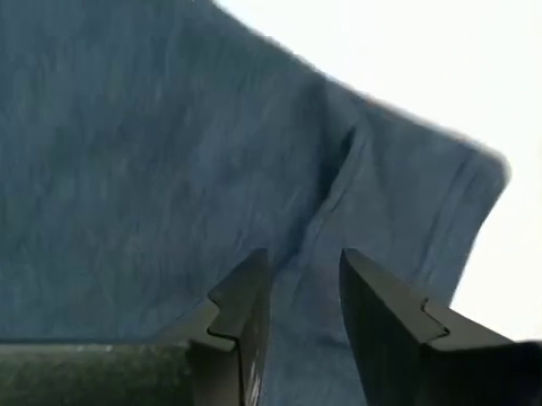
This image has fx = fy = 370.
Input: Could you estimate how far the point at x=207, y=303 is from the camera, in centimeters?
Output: 7.0cm
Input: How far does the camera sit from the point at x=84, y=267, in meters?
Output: 0.141m
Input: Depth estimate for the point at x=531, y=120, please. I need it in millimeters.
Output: 199mm
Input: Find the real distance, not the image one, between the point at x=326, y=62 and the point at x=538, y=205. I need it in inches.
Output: 5.5in
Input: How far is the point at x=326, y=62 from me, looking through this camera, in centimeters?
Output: 17.1cm
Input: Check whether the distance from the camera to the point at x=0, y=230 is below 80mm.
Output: No
